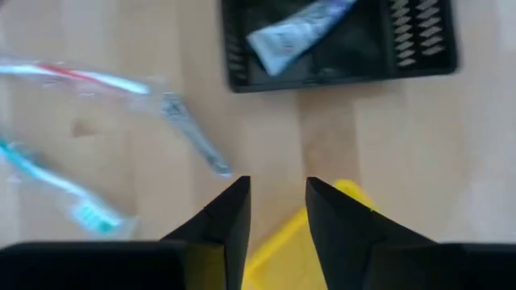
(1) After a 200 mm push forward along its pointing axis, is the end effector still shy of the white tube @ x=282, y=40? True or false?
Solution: False.
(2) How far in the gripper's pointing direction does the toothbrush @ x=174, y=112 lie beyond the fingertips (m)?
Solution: 0.110 m.
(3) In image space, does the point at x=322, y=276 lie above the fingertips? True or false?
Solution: False.
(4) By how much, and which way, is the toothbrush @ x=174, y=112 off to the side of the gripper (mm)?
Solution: Left by 78 mm.
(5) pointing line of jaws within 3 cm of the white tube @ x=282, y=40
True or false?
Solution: False.
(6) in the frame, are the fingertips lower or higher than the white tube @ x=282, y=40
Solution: Lower.
